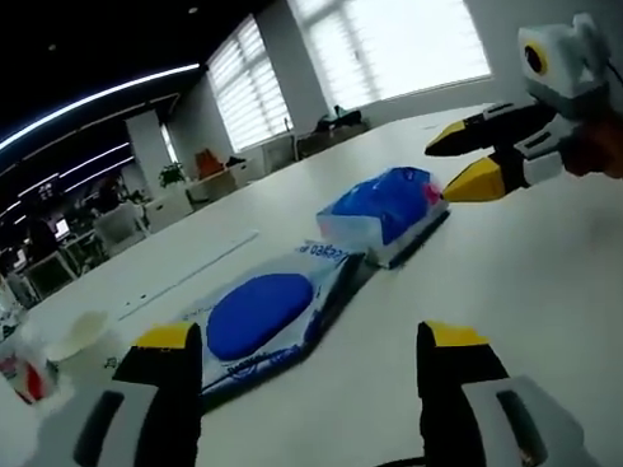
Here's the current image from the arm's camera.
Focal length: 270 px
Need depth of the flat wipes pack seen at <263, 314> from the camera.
21.7 cm
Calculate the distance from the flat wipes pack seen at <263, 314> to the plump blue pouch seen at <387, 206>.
15.6 cm
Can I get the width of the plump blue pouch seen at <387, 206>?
8.5 cm
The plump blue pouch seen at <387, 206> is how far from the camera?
26.3 cm
